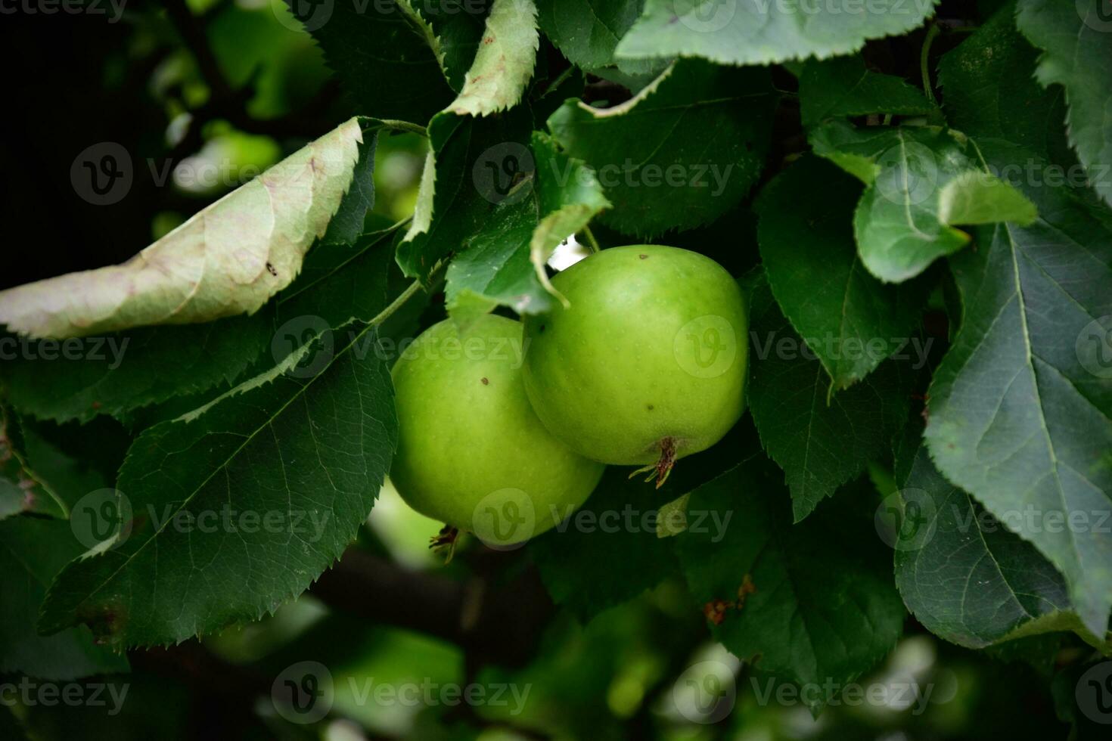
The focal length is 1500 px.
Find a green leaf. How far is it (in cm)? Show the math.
Position in the image: (239, 500)
Opposite edges: (42, 630), (386, 373)
Size in pixels = √((386 − 42)² + (630 − 373)²) = 429 px
Actual size ≈ 9.5 cm
Depth = focal length × actual size ÷ size in pixels = 1500 × 9.5 ÷ 429 = 33.2 cm
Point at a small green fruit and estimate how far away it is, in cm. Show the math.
Position in the image: (641, 357)
Opposite edges: (556, 435), (728, 272)
Size in pixels = √((728 − 556)² + (435 − 272)²) = 237 px
Actual size ≈ 4.9 cm
Depth = focal length × actual size ÷ size in pixels = 1500 × 4.9 ÷ 237 = 31.0 cm
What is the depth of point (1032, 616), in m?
0.309
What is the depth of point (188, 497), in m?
0.329
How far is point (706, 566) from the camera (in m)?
0.389
